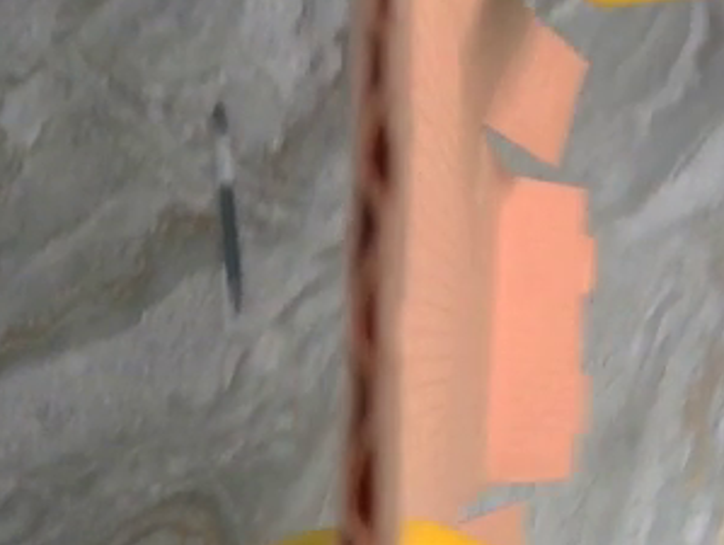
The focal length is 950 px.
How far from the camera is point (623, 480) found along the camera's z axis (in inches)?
17.15

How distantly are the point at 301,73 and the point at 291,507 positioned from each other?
0.25m

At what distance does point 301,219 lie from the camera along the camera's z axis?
501 millimetres

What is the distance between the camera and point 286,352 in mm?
464

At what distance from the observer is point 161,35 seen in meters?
0.56

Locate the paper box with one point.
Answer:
(536,318)

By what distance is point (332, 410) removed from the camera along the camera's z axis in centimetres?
45.0

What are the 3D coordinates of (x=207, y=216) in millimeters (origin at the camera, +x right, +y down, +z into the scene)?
(-82, -30, 501)

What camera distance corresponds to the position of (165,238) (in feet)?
1.62

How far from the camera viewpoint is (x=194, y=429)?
443 millimetres

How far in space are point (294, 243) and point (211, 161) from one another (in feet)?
0.23

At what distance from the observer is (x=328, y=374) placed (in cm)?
45.9

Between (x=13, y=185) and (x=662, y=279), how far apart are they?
346mm

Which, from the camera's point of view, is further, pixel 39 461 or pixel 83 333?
pixel 83 333

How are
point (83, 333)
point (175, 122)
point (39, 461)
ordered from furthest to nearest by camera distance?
point (175, 122) > point (83, 333) > point (39, 461)

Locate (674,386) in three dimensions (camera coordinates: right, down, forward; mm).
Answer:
(149, 54, 459)

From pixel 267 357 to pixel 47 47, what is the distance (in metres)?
0.24

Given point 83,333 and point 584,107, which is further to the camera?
point 584,107
